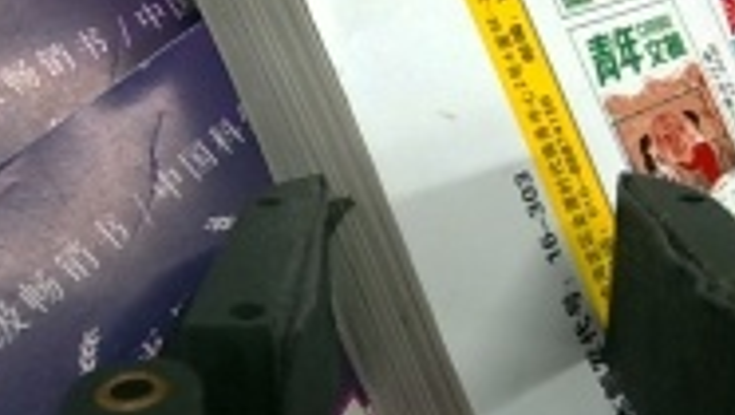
Estimate the distance between the camera and point 73,349. Round it. Write numbers in words.
ten centimetres

In this picture, how far from the camera is point 464,175? Round it. Write numbers in words.
nine centimetres

Give an estimate of the distance between point 69,330 and point 614,243. Round it. Write numbers in words.
six centimetres

How far does point 634,286 sit from point 73,349? Round it. Write numbers in words.
six centimetres

Depth reading at point 614,243? Round it. Write numbers in words.
ten centimetres

What's the distance from my viewpoint to point 179,369? Round it. Write numbers in words.
seven centimetres

